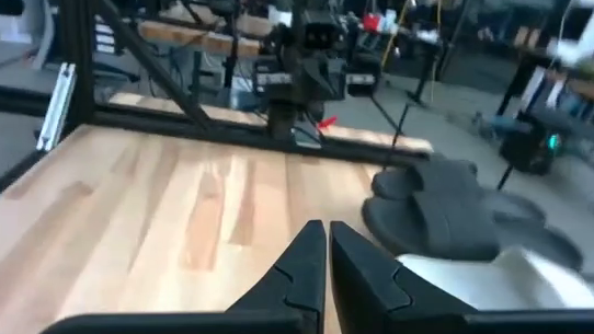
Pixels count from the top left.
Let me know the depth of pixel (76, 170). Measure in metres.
around 0.517 metres
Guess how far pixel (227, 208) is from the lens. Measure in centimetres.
around 51.0 centimetres
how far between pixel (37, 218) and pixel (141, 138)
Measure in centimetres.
around 25.2 centimetres
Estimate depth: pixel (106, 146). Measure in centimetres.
around 59.4 centimetres
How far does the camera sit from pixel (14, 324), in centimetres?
around 30.4 centimetres
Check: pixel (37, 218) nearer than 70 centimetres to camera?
yes
